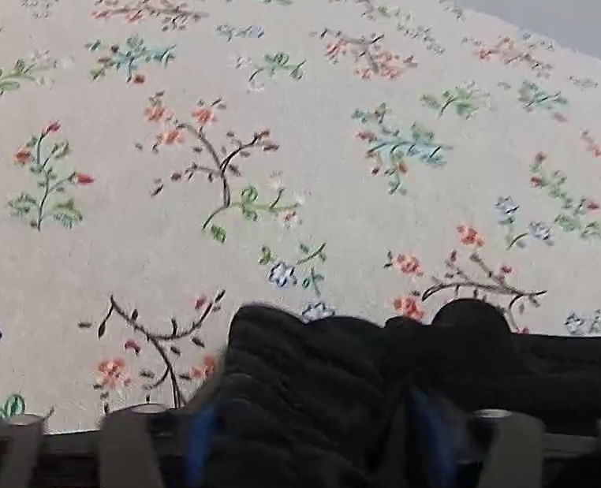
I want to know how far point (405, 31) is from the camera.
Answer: Looks like 0.306 m.
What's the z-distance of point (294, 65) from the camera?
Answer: I'd say 0.260 m.
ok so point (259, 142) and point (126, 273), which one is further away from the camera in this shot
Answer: Point (259, 142) is the farther one.
